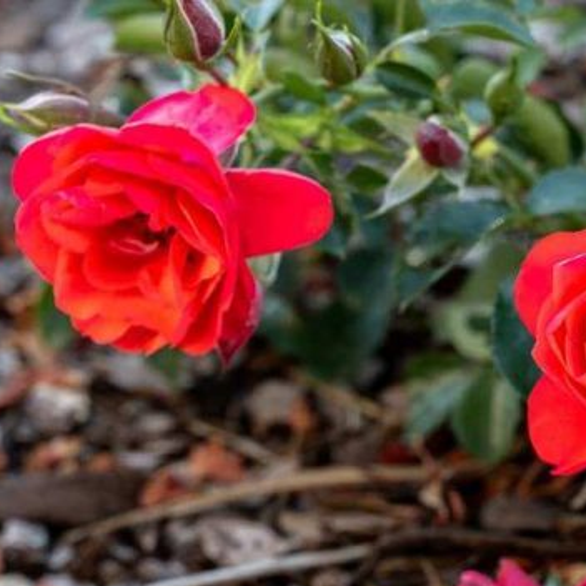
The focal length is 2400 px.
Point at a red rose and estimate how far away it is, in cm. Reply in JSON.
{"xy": [160, 222], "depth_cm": 44.9}
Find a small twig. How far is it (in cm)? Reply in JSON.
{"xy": [262, 491], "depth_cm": 61.9}
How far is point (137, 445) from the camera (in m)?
0.65
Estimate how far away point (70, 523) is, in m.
0.61
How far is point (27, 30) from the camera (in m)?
0.84
